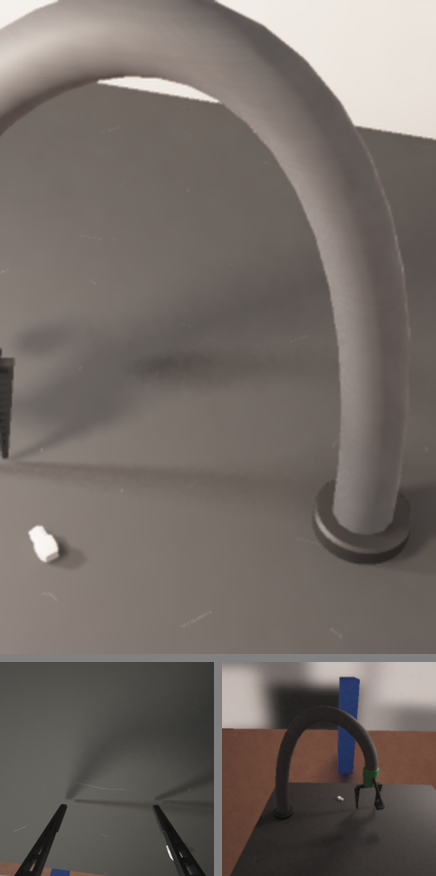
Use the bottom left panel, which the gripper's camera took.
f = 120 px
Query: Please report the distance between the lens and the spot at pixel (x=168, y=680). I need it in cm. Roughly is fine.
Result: Close to 7 cm.
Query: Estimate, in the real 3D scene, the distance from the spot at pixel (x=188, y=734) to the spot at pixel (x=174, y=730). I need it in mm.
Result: Roughly 11 mm.
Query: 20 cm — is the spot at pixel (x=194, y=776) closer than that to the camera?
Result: Yep.
